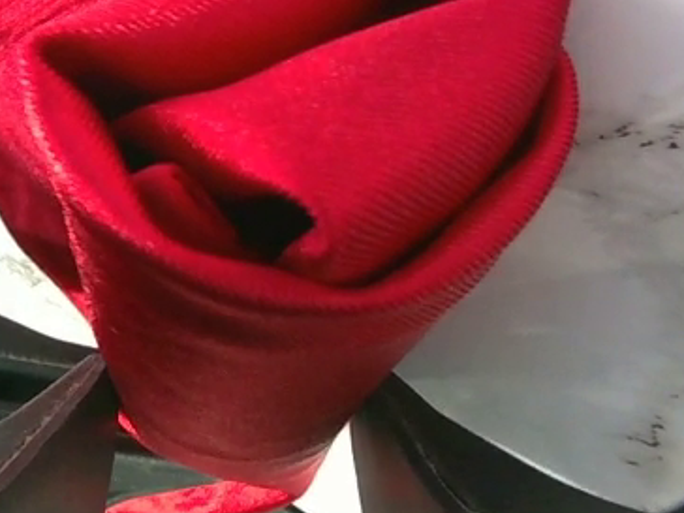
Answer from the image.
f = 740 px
Q: Compared with the spot at pixel column 675, row 294, is the spot at pixel column 483, row 361 farther from the camera?
A: yes
Q: Camera-to-spot at pixel column 264, row 123 range? No need to be exact.
A: 0.07 m
Q: the depth at the spot at pixel column 498, row 465? No need to be exact.
A: 0.09 m
Q: How far off is the spot at pixel column 147, row 316 from the spot at pixel column 498, row 465? No need to be exact.
A: 0.05 m
Q: Distance of the spot at pixel column 512, row 42 from the lens? No need to be exact.
A: 0.07 m
Q: What depth does the camera see the spot at pixel column 656, row 202 at? No need to be exact.
A: 0.09 m
Q: Depth to the spot at pixel column 147, row 316, please. No need to be exact.
A: 0.08 m
